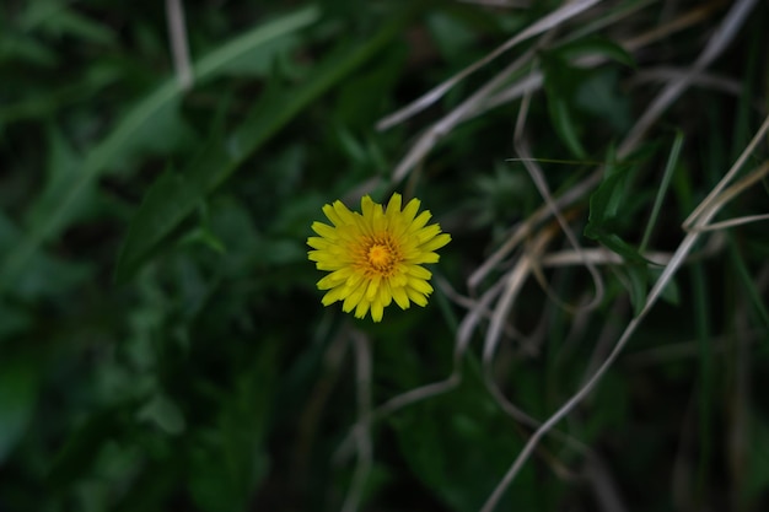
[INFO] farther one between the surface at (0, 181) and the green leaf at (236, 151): The surface at (0, 181)
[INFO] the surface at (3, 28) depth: 388 mm
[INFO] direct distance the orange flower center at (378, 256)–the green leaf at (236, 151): 89 mm
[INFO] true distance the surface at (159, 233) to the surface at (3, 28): 130 mm
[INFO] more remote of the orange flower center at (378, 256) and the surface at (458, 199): The surface at (458, 199)
